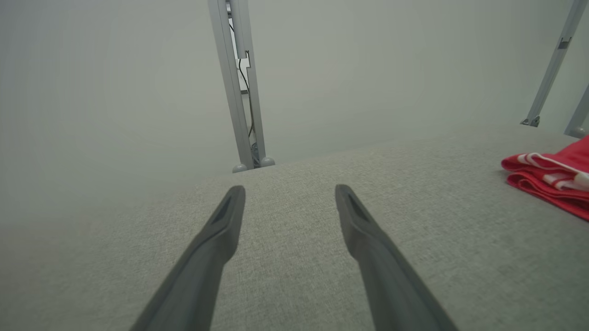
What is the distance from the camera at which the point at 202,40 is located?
17.00 inches

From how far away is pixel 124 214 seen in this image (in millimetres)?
238

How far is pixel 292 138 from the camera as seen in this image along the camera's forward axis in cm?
59.9

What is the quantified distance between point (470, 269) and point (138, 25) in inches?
22.50

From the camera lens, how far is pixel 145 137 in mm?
485

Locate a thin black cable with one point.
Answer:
(244, 78)

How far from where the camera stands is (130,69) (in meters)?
0.42

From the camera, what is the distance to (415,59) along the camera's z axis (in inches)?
22.51

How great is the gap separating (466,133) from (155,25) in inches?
22.94

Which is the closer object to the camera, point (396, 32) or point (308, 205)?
point (308, 205)

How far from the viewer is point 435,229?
0.18m

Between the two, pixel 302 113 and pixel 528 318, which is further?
pixel 302 113

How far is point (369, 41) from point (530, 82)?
621 mm

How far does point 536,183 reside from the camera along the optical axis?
0.663ft

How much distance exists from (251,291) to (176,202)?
156mm

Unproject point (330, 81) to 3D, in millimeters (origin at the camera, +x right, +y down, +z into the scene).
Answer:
(88, -226, 548)

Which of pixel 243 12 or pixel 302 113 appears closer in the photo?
pixel 243 12

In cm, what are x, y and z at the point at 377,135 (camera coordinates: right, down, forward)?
(24.3, -11.3, 66.2)
